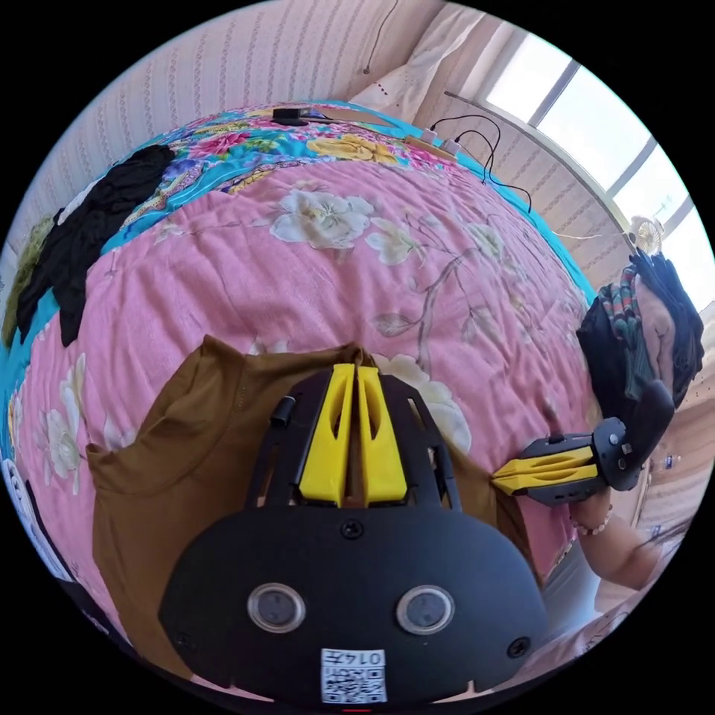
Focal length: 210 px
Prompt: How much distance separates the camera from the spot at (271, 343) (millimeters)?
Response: 164 mm

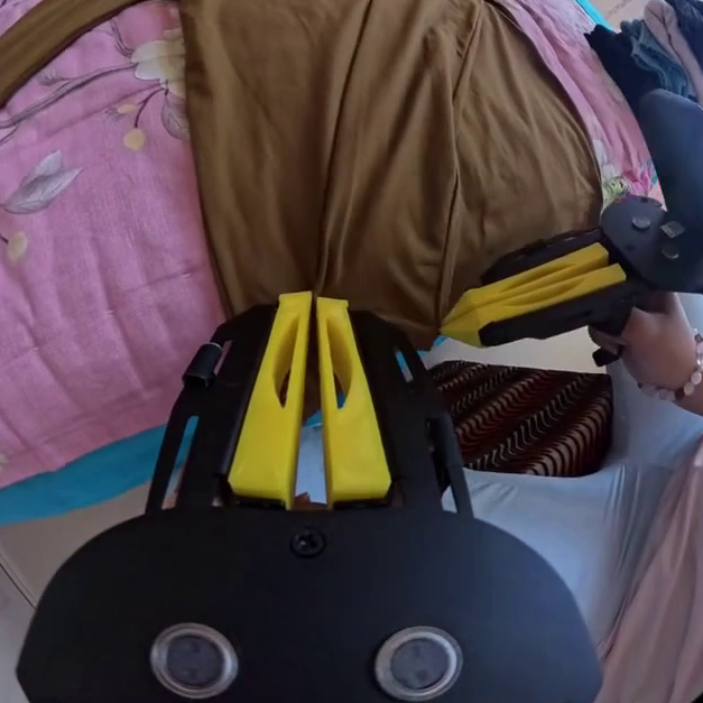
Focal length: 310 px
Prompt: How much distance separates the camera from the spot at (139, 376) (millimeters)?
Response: 171 mm

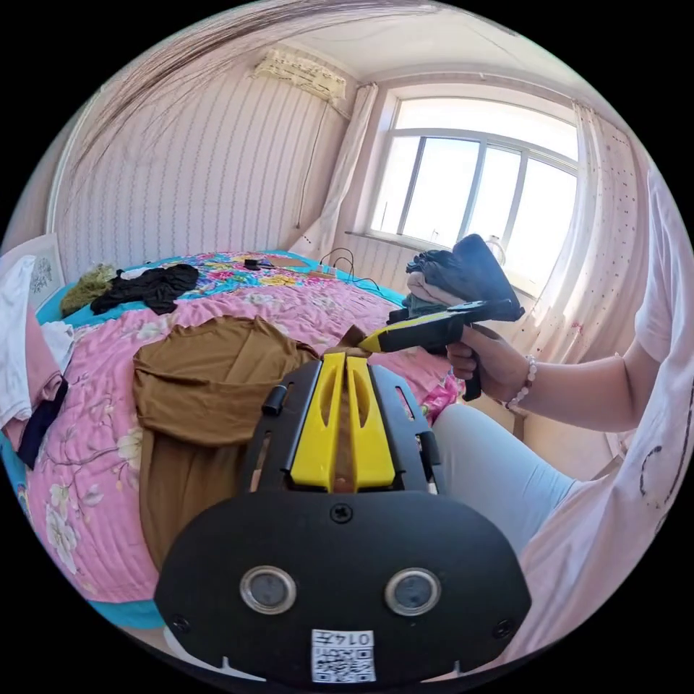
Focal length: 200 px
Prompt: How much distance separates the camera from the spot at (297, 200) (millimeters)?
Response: 1863 mm

